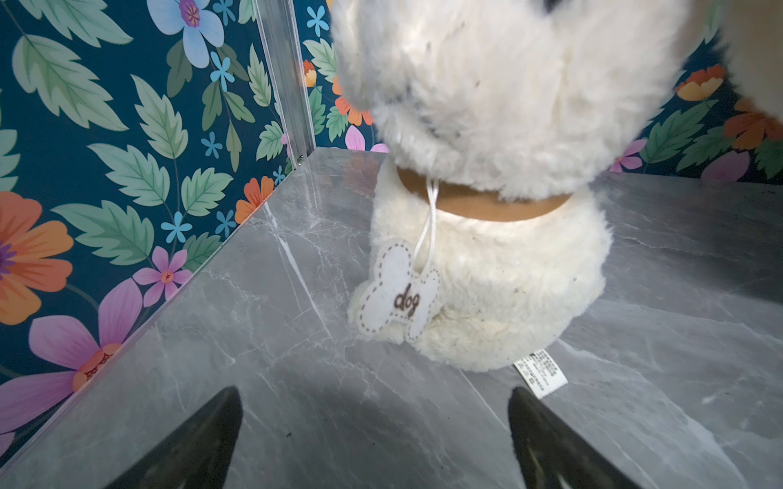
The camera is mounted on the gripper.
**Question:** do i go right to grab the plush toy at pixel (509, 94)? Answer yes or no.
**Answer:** Yes.

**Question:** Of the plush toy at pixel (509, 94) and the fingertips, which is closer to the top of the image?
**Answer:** The plush toy at pixel (509, 94).

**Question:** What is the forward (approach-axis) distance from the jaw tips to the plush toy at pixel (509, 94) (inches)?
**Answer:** 1.0 inches.

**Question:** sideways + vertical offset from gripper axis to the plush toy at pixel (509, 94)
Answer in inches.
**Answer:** Right 1.5 inches, up 3.5 inches.

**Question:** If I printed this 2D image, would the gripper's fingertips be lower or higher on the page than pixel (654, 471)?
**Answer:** Higher.

